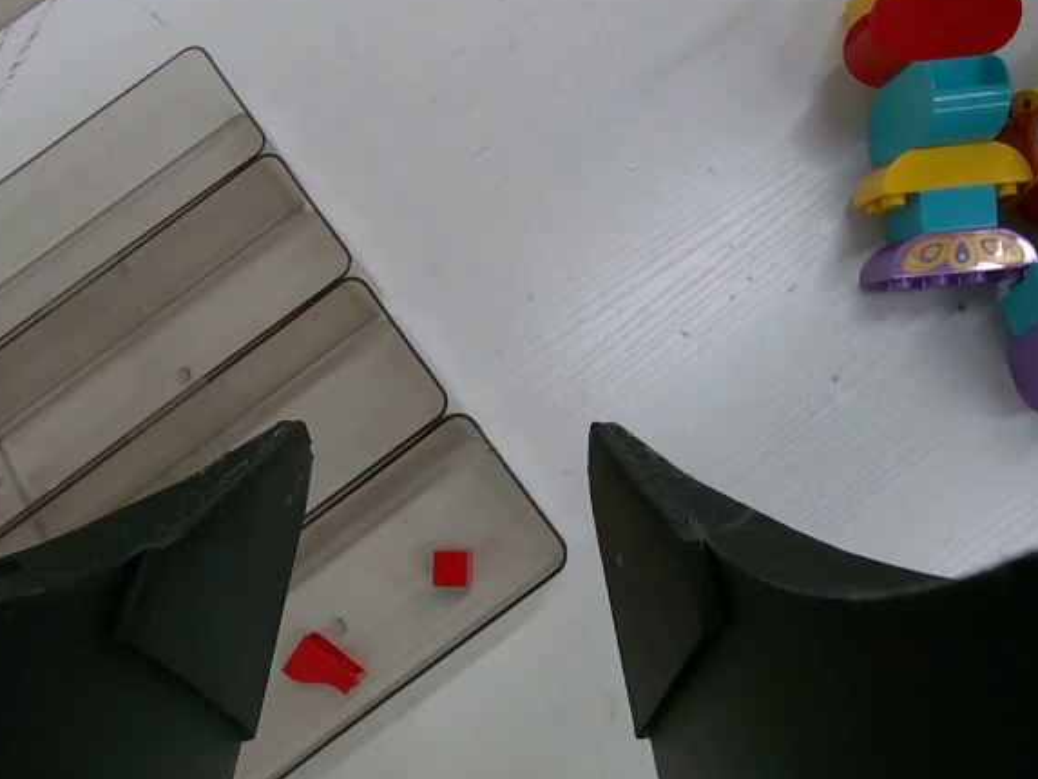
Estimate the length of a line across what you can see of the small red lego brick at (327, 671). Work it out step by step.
Real size ≈ 3.2 cm
Edge pixels: (295, 649), (351, 689)
Size in the image = √((351 − 295)² + (689 − 649)²) = 69 px
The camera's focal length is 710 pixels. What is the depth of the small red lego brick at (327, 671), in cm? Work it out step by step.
Distance = focal length × real size ÷ size in the image = 710 × 3.2 ÷ 69 = 32.9 cm
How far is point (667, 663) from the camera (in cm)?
9.2
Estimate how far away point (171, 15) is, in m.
0.440
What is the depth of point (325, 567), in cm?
35.0
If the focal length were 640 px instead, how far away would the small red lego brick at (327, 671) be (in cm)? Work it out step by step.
Distance = focal length × real size ÷ size in the image = 640 × 3.2 ÷ 69 = 29.7 cm
